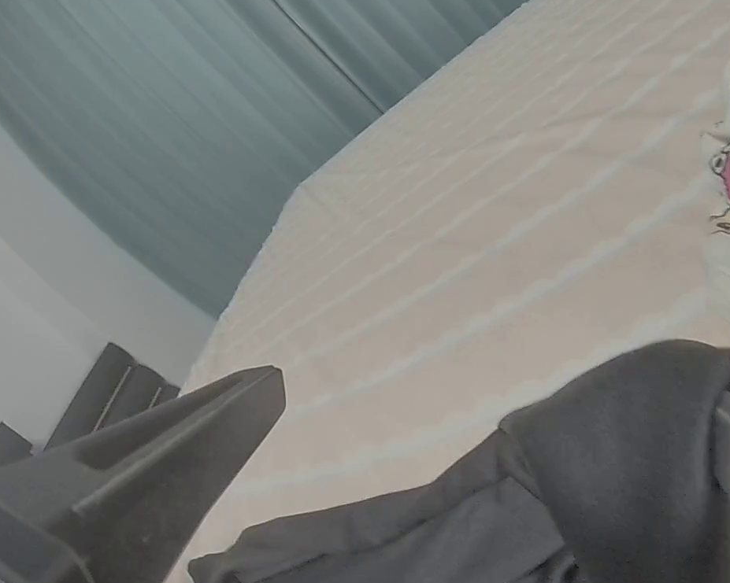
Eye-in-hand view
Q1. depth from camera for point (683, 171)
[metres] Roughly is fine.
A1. 0.22 metres

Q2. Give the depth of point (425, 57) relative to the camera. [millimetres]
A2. 1282 millimetres

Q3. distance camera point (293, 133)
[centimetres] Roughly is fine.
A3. 160 centimetres

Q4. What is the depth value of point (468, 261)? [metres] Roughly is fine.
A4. 0.38 metres

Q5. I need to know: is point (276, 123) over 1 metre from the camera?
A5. yes

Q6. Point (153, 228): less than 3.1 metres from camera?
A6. yes

